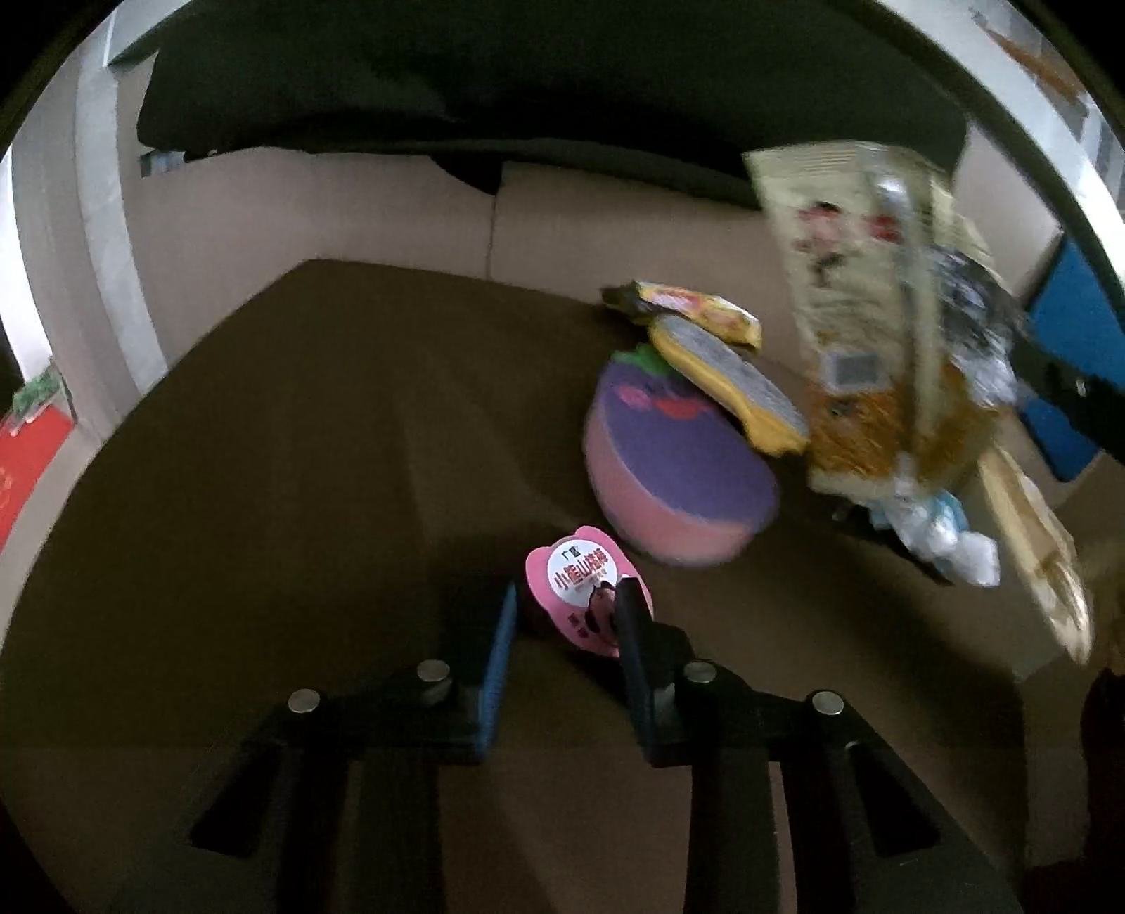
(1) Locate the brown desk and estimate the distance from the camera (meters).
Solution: (x=282, y=458), 0.151 m
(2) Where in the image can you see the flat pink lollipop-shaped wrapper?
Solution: (x=581, y=598)
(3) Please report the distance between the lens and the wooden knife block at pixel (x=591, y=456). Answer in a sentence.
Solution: I don't see the wooden knife block anywhere in the frame.
